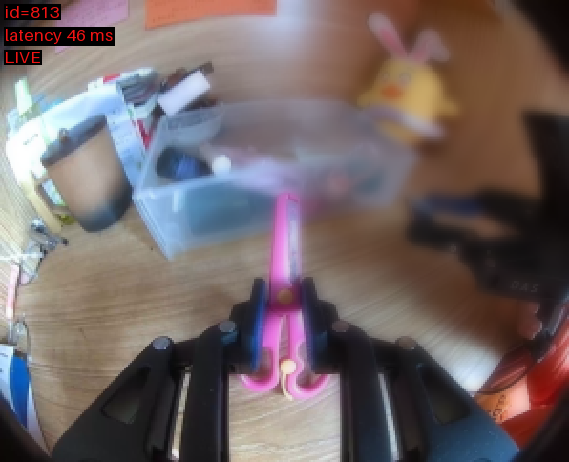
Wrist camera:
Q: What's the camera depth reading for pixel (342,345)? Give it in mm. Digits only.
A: 69
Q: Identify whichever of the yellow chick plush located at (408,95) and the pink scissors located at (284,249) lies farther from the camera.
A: yellow chick plush
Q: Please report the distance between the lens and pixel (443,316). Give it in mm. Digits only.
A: 152
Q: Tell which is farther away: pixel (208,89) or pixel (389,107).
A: pixel (389,107)
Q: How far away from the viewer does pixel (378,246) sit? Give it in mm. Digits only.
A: 203
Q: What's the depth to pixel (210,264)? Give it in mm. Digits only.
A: 181
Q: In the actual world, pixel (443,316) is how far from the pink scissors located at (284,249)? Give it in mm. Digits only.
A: 167
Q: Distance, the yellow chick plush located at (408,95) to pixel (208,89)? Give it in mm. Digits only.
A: 319
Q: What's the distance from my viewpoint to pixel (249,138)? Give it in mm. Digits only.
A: 289
